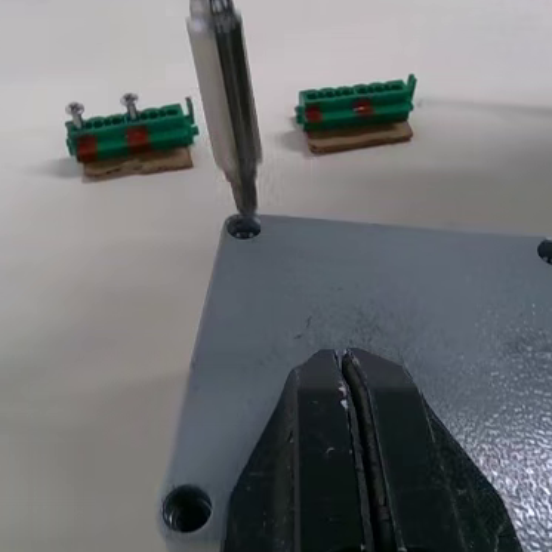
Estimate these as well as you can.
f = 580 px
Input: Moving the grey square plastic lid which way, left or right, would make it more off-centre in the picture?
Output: right
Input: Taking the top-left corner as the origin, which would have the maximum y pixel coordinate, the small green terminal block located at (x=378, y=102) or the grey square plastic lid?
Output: the grey square plastic lid
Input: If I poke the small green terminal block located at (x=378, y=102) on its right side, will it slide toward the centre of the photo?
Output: yes
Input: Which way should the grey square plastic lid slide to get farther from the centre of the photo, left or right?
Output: right
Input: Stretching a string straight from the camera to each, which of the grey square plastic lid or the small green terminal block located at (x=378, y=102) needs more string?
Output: the small green terminal block
